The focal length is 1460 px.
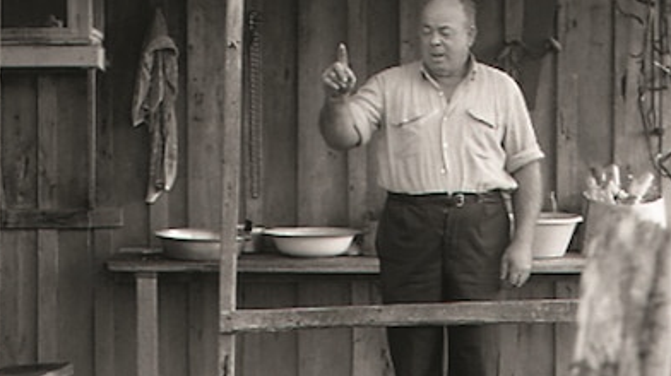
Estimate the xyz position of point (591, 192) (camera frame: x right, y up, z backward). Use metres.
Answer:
(1.25, -0.02, -7.17)

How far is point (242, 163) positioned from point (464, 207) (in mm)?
2135

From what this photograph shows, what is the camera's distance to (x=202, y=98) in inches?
298

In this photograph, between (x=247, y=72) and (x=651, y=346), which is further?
(x=247, y=72)

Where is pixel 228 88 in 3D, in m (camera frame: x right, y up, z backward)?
(-0.43, 0.40, -5.81)

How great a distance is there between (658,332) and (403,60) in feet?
16.8

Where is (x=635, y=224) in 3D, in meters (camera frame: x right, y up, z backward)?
(0.53, -0.07, -2.58)

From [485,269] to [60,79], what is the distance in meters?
2.81

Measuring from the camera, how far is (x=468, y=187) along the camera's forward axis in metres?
5.75

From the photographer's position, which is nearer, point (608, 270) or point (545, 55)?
point (608, 270)

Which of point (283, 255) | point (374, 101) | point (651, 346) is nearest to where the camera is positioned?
point (651, 346)

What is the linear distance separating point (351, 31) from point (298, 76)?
361 mm

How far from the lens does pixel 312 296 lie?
7.66 m

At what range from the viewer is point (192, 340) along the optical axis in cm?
767

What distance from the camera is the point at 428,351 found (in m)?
5.82

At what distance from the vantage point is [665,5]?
755cm

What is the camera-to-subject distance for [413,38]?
7601 mm

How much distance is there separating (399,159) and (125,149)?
2.24 metres

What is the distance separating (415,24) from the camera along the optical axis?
7.60m

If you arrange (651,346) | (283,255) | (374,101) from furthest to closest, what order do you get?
(283,255)
(374,101)
(651,346)

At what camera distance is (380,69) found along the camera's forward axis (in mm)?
7587

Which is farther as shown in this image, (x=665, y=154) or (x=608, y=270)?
(x=665, y=154)

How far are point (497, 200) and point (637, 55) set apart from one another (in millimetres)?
2134
